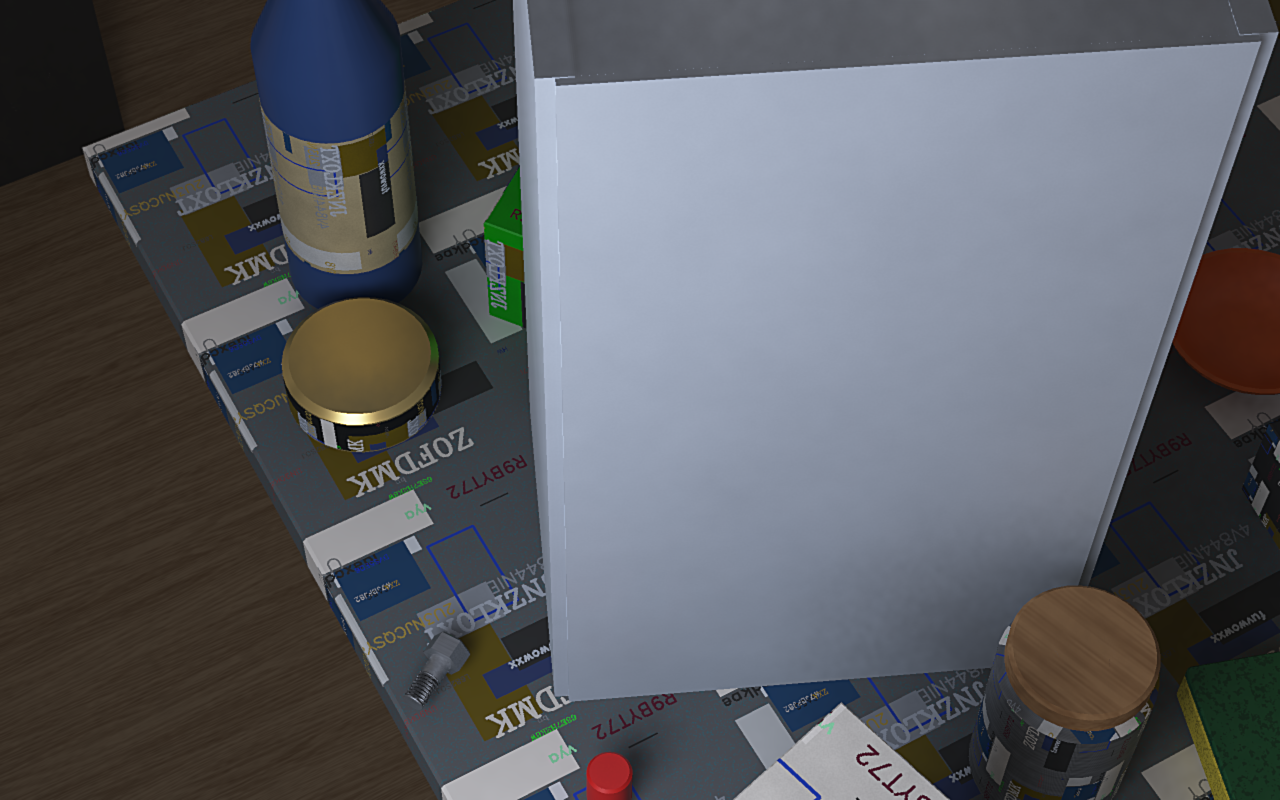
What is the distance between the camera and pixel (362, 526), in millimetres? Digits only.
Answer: 1256
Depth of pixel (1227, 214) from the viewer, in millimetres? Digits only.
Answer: 1386
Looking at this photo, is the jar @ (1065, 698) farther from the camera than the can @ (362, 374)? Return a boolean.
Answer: false
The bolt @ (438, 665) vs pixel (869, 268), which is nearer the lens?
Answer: pixel (869, 268)
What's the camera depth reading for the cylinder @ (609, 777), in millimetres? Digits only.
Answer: 1143
